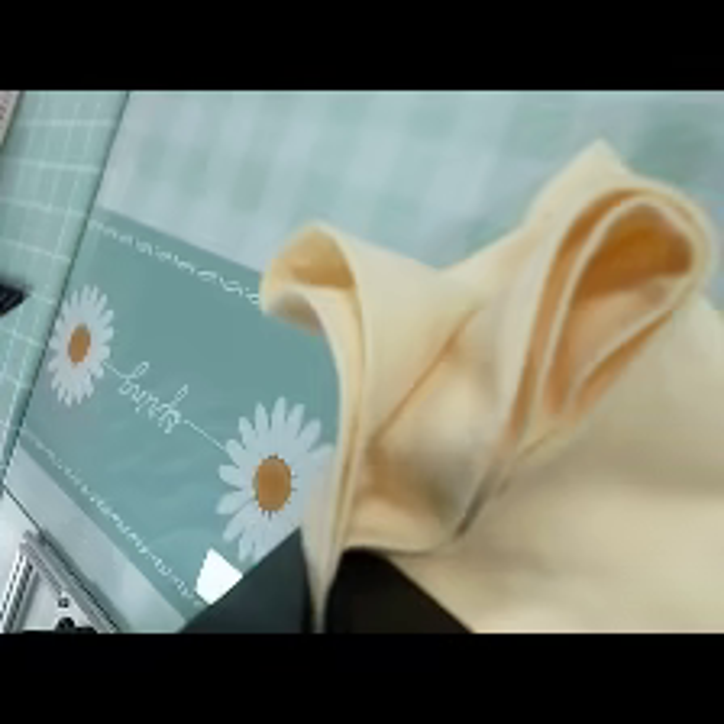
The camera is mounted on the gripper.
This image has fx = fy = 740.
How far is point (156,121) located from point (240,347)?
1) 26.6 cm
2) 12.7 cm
1
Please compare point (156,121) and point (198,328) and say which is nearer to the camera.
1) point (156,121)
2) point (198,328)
2
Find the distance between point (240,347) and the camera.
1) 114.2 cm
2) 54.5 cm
2
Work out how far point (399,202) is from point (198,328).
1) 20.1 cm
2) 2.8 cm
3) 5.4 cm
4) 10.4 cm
1
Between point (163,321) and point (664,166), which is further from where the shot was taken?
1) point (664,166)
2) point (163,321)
2
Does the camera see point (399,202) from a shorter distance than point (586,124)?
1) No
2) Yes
1
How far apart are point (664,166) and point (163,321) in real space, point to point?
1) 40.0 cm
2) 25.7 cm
1
